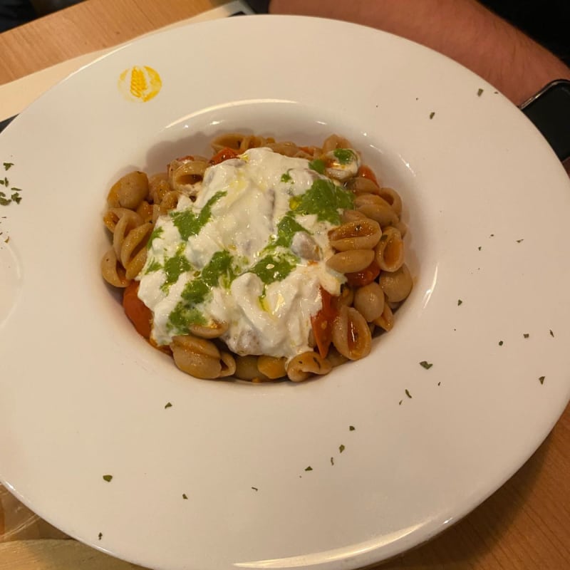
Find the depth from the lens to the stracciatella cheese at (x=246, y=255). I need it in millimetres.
I'd estimate 382 millimetres.
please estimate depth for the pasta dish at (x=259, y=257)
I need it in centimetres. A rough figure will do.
About 38 centimetres.
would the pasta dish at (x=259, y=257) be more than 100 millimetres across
yes
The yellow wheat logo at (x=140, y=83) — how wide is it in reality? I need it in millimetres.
It's about 22 millimetres across.
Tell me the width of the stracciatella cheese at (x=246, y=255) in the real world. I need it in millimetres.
Probably around 106 millimetres.
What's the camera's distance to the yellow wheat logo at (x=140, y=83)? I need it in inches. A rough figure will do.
It's 17 inches away.
